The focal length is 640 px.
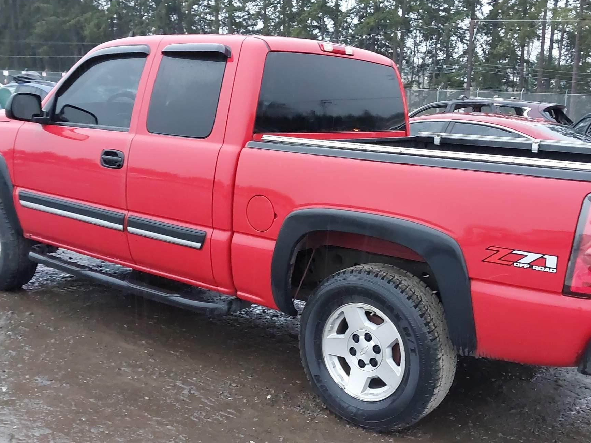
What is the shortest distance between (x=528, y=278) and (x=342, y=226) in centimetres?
94

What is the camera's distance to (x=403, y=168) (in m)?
3.02

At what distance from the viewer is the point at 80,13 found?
48657mm

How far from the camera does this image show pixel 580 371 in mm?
2741

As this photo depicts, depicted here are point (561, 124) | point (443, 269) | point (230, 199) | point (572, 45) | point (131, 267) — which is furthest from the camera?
point (572, 45)

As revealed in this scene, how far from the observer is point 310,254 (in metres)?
3.73

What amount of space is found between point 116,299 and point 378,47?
31.9 m

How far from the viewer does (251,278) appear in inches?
143

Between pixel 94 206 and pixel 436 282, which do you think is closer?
pixel 436 282

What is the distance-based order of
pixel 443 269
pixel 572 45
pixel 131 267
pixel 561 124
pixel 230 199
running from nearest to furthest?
pixel 443 269, pixel 230 199, pixel 131 267, pixel 561 124, pixel 572 45

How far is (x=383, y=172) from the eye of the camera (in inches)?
121

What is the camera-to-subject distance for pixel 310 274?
12.7 ft

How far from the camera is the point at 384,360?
127 inches

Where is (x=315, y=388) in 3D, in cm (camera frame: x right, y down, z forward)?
(11, 91, 350)

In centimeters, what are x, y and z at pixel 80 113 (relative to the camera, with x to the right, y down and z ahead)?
(-150, -75, 461)

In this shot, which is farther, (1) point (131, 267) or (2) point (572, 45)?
(2) point (572, 45)

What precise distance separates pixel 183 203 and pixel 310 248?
0.81m

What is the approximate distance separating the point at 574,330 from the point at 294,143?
170 centimetres

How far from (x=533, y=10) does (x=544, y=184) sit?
32.5 m

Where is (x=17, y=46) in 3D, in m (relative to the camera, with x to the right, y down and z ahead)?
(-22.12, -13.94, 52.96)

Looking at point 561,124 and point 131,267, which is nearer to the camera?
point 131,267

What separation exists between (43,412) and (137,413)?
495 millimetres

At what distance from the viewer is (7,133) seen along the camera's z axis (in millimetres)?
5008
